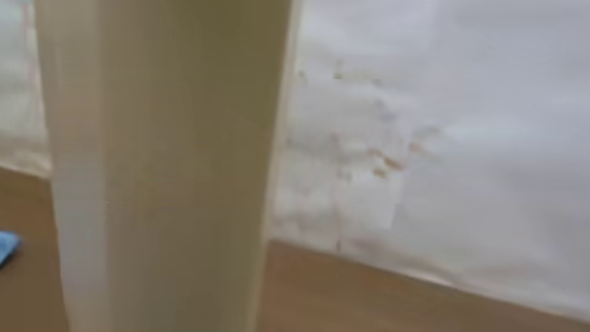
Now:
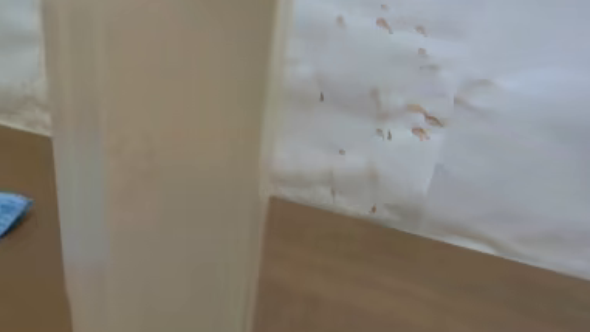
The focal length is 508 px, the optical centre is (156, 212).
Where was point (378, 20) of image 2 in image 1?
[335, 75]
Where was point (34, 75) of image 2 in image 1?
[27, 119]
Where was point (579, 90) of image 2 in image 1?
[515, 138]
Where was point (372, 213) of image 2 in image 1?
[337, 247]
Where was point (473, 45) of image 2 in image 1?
[422, 97]
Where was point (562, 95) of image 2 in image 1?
[501, 142]
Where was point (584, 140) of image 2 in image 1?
[522, 182]
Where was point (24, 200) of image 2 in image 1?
[14, 238]
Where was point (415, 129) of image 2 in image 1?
[376, 171]
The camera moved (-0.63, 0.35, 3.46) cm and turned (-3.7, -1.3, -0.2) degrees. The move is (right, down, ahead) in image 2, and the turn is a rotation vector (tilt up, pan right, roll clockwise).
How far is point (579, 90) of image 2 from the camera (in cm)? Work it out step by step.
Match in image 1: (515, 138)
Lens distortion: small
Without the rotation = (515, 138) rotated by (3.7, 1.3, 0.2) degrees = (537, 104)
Parallax in x = 537 - 579 = -42 px
Pixels from centre = 537 - 156 = 381 px
Depth = (focal length * move right - pixels from centre * move ahead) / parallax = (508 * (-0.63) - 381 * 3.46) / (-42) = (-320.04 - 1318.26) / (-42) = -1638.3 / (-42) = 39.0 cm
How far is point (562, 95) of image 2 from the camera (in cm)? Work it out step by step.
Match in image 1: (501, 142)
Lens distortion: small
Without the rotation = (501, 142) rotated by (3.7, 1.3, 0.2) degrees = (522, 108)
Parallax in x = 522 - 562 = -40 px
Pixels from centre = 522 - 156 = 366 px
Depth = (focal length * move right - pixels from centre * move ahead) / parallax = (508 * (-0.63) - 366 * 3.46) / (-40) = (-320.04 - 1266.36) / (-40) = -1586.4 / (-40) = 39.7 cm
